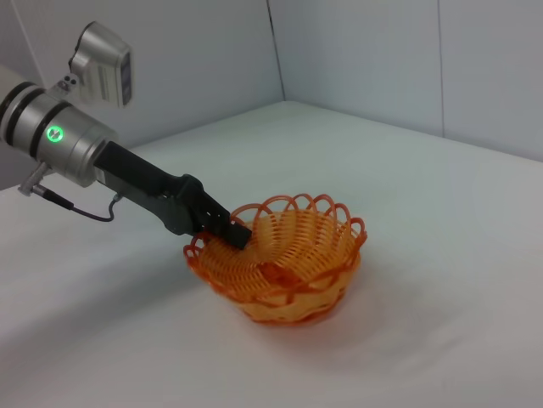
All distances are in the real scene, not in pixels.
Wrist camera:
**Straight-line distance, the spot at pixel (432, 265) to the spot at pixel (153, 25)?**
63.3 cm.

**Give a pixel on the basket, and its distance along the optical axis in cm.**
(283, 263), 42.3 cm

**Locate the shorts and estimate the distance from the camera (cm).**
Shorts not found.

